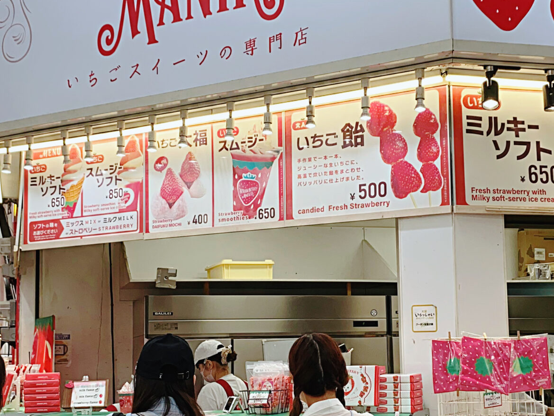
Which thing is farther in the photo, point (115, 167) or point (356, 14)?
point (115, 167)

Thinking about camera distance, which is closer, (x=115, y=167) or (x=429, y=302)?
(x=429, y=302)

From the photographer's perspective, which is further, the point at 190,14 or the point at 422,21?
the point at 190,14

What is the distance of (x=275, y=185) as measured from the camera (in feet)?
16.9

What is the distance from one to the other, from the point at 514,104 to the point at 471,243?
0.85 metres

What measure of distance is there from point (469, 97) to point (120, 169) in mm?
2338

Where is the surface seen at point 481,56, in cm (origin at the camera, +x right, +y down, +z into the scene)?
(103, -76, 428)

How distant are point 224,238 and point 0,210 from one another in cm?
275

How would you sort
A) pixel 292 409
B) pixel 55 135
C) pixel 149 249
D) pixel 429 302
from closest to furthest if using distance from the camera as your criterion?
pixel 292 409 → pixel 429 302 → pixel 55 135 → pixel 149 249

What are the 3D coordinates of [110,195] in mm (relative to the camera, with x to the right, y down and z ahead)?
(-1089, -76, 5684)

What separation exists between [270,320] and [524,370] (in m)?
3.92

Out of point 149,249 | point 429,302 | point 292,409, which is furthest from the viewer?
point 149,249

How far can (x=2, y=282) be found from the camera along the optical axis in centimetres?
1079

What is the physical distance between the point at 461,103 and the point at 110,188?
93.5 inches

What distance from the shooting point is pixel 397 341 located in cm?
817

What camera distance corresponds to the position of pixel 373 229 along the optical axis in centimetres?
797

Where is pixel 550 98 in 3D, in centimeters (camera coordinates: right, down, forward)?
(146, -58, 453)

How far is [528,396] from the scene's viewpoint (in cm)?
426

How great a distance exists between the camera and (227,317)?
25.7ft

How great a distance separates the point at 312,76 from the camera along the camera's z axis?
4618mm

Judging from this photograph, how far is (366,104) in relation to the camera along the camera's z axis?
15.1ft

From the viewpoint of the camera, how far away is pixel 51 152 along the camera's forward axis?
236 inches

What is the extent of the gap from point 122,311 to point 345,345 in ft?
6.93
